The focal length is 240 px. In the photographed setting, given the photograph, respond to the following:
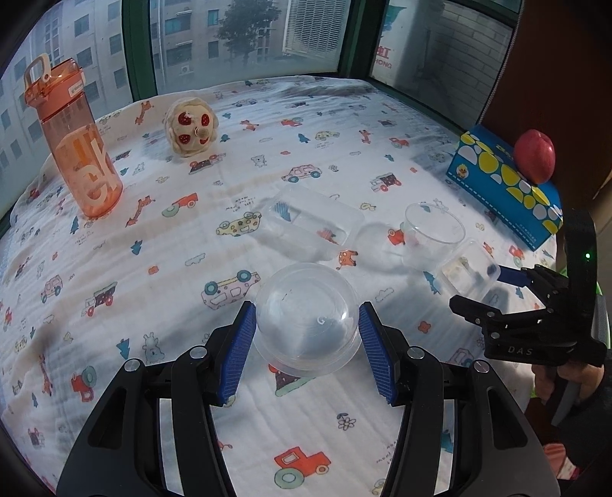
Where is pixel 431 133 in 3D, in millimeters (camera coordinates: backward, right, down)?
(-447, 286, -264)

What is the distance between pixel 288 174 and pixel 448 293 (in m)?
0.24

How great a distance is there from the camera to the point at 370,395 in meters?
0.15

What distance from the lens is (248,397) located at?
0.15m

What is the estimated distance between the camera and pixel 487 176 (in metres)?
0.28

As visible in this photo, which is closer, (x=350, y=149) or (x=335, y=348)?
(x=335, y=348)

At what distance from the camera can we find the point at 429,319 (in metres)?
0.20

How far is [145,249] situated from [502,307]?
409mm

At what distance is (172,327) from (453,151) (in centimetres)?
56.1

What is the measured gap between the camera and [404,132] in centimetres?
41.7

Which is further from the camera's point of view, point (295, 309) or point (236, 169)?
point (236, 169)

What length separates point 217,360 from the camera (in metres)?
0.07

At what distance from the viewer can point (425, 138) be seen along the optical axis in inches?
16.61

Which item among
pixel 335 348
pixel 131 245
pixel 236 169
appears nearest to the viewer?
pixel 335 348

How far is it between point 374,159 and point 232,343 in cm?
33.4

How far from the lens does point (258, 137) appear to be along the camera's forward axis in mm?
341

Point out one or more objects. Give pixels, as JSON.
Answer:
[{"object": "clear plastic dome cup", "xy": [306, 317]}]

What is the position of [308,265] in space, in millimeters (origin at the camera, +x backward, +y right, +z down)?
(-160, 1, 12)
